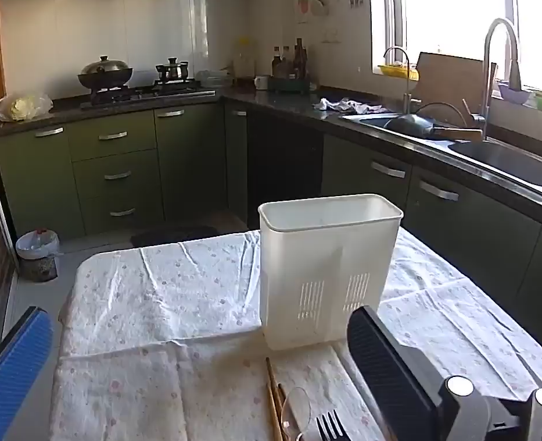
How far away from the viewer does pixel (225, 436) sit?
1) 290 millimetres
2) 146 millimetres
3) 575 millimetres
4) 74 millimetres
1
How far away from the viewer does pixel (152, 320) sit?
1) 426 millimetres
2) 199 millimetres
1
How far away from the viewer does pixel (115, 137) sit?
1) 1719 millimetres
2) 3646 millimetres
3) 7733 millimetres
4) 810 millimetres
1
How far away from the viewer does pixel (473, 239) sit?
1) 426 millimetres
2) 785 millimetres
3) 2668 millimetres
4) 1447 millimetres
2
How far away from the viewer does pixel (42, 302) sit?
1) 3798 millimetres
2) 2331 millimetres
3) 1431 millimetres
3
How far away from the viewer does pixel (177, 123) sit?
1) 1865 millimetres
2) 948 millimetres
1
